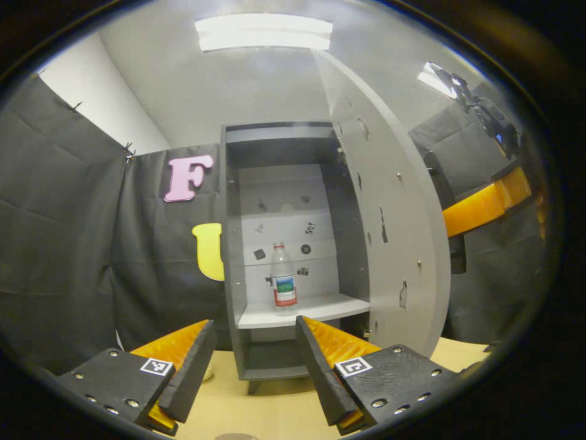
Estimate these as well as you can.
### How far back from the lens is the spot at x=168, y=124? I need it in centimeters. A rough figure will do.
208 centimeters.

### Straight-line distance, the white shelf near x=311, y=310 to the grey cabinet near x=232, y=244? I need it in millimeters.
326 millimeters.

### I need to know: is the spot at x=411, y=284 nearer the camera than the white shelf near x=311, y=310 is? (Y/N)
Y.

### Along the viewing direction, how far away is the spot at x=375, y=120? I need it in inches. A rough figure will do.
15 inches.

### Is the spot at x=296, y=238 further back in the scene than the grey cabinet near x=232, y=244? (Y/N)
Y.

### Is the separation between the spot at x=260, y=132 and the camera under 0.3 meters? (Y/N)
N.

